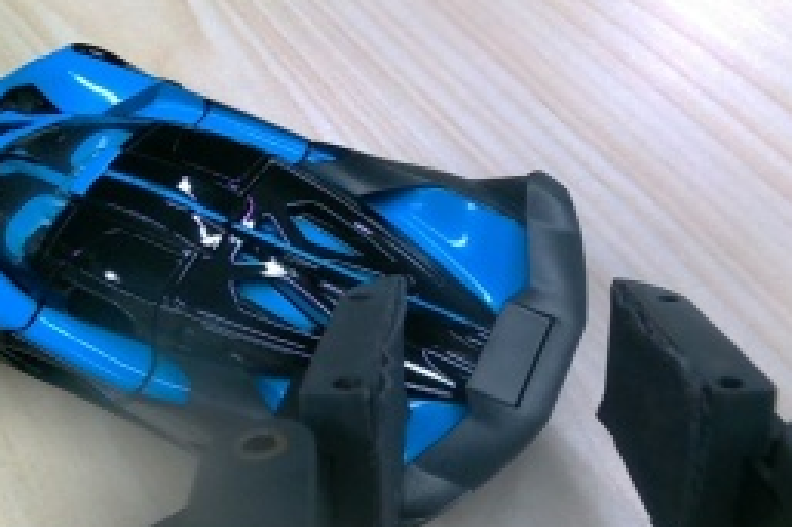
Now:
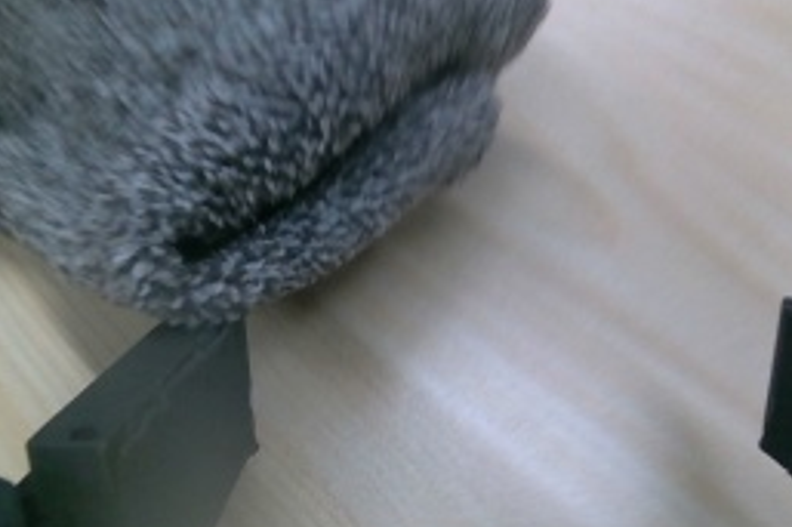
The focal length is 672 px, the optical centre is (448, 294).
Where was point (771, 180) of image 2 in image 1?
out of view
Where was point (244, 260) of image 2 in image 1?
moved
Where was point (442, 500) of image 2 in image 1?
out of view
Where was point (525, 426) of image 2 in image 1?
out of view
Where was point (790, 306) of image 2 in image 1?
on the gripper
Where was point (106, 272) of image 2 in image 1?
moved
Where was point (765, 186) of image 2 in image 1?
out of view
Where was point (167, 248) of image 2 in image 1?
moved
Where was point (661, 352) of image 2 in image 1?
out of view
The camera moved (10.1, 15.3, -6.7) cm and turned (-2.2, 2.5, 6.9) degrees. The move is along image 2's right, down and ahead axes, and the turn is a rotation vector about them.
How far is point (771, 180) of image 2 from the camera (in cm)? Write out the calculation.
In image 1: out of view, so can't triangulate
Depth ≈ 14.7 cm
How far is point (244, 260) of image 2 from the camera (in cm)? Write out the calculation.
In image 1: it moved, so can't triangulate
Depth ≈ 8.3 cm
